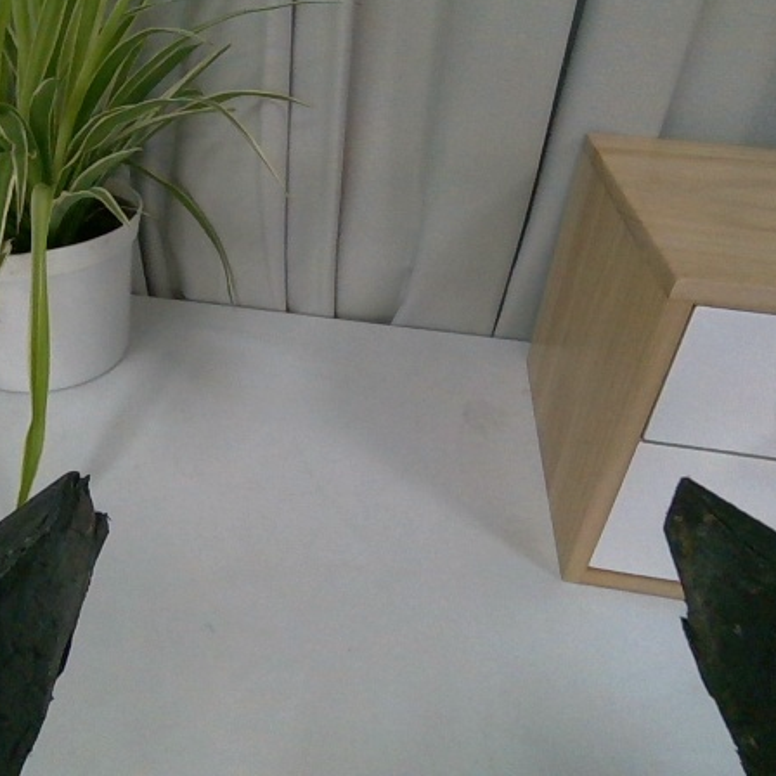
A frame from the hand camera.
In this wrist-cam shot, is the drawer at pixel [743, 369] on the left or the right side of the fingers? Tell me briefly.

It's right for the drawer at pixel [743, 369].

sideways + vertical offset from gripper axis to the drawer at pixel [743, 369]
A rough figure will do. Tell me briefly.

You'd move 20 centimetres right and 10 centimetres down.

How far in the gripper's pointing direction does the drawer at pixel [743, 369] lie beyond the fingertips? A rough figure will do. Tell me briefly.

That'd be 20 centimetres.

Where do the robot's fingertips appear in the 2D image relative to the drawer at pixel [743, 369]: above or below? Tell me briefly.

The robot's fingertips appear below the drawer at pixel [743, 369] in the 2D image.

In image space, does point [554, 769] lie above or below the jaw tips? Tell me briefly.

In the 2D image, point [554, 769] is below the jaw tips.

